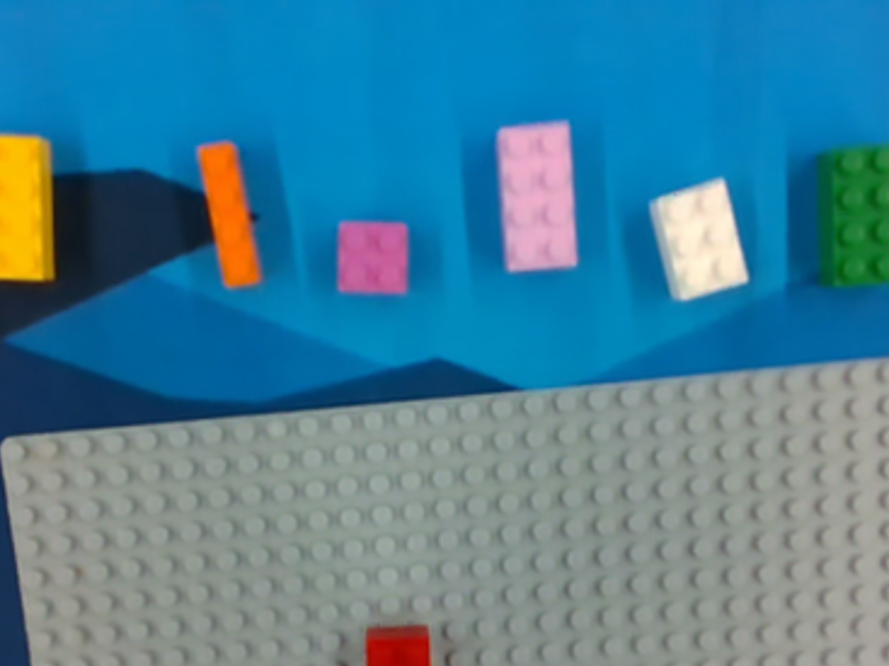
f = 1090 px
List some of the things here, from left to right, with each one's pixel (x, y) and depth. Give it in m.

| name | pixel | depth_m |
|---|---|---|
| orange lego brick | [224, 182] | 0.252 |
| light pink lego brick | [374, 257] | 0.255 |
| light pink lego brick | [536, 175] | 0.254 |
| white lego brick | [696, 233] | 0.257 |

